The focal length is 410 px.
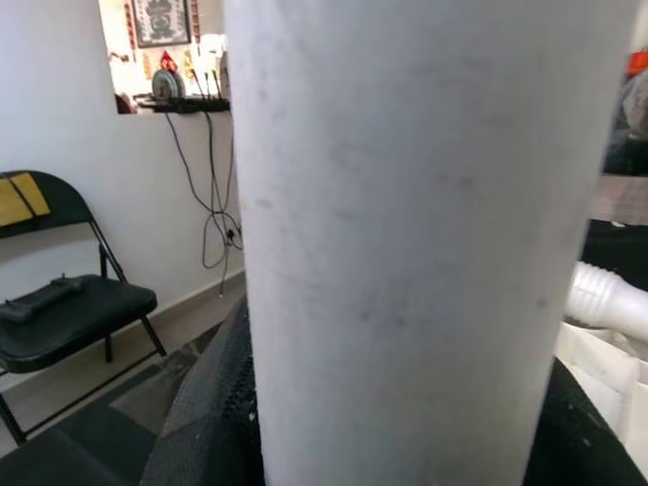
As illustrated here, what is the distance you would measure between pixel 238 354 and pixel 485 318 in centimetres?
3.9

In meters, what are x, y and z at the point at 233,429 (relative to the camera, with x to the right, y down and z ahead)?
(-0.013, 0.028, 0.061)

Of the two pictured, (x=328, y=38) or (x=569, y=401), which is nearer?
(x=328, y=38)

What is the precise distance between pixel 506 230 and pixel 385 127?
1.9cm

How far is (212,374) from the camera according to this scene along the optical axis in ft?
0.214

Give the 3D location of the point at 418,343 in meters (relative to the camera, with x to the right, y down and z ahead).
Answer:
(0.013, 0.014, 0.055)

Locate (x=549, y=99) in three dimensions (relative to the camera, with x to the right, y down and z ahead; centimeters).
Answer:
(2.5, -1.6, 4.5)

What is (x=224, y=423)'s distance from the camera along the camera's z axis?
0.061 meters

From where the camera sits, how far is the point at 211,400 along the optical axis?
63 millimetres

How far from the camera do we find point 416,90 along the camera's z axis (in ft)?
0.144

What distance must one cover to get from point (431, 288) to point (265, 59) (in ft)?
0.112

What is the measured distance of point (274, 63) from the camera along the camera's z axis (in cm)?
4.7

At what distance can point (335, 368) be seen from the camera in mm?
57

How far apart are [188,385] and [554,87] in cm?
6.5

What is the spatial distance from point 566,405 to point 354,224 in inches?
1.91

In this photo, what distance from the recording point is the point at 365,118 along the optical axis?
1.79 inches

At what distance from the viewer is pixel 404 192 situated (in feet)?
0.156

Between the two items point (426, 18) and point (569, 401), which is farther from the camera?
point (569, 401)

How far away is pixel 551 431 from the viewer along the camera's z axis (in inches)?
2.56
